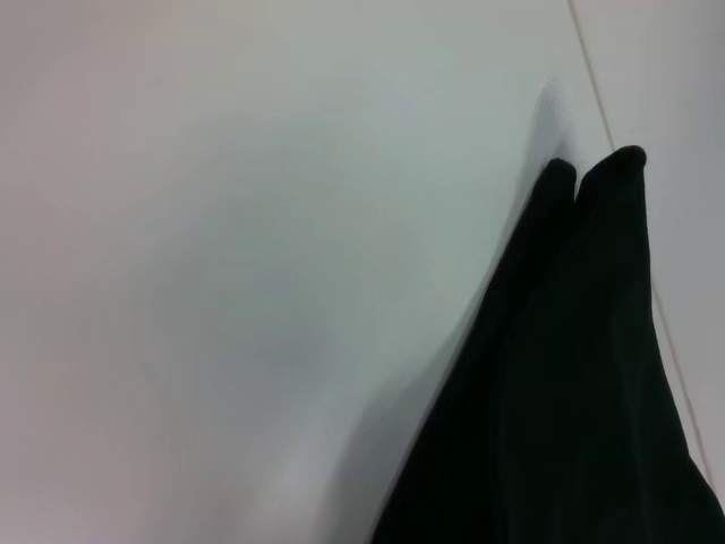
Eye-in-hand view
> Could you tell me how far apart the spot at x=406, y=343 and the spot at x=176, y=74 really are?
10 cm
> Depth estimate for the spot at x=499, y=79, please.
25 cm
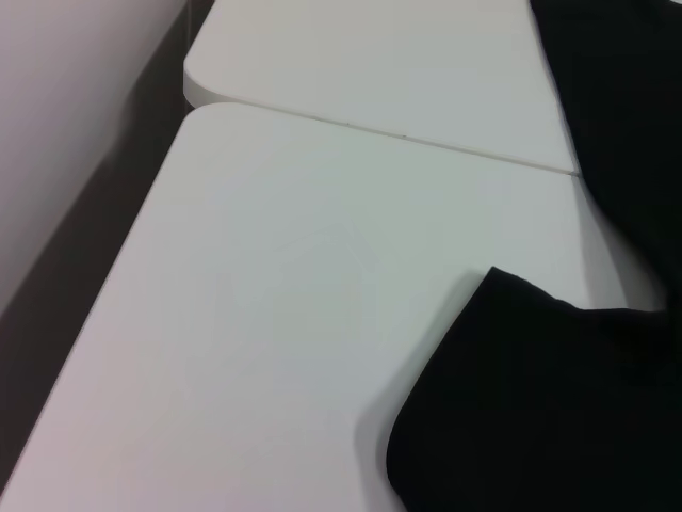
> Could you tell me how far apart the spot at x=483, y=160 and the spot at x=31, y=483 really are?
27 cm
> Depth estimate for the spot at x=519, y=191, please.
35 cm
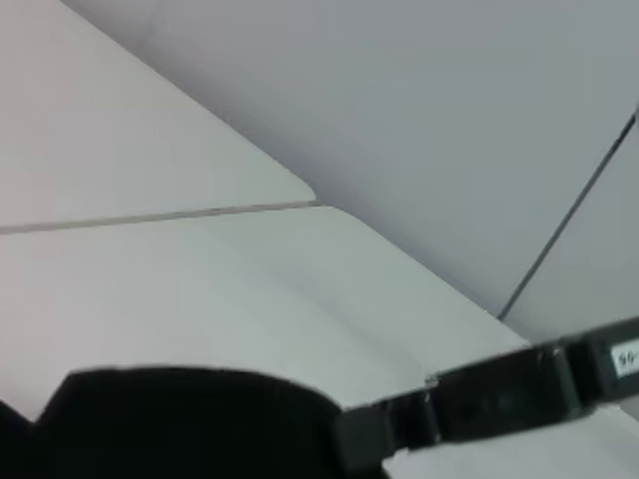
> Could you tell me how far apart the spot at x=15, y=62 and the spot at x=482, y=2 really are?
34 cm
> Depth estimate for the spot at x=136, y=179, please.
71 cm
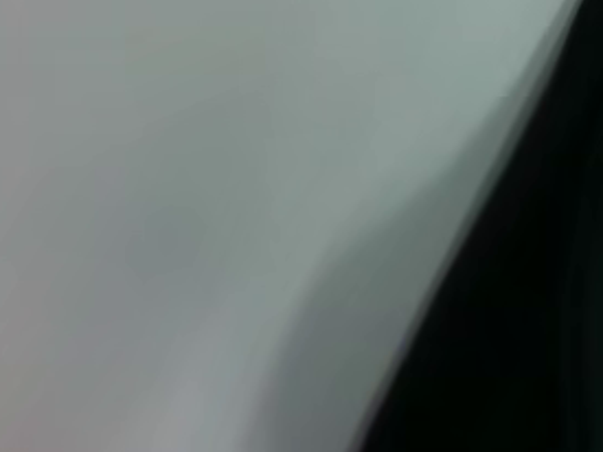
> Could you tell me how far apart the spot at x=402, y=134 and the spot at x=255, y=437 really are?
5 cm
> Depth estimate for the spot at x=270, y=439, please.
18 cm
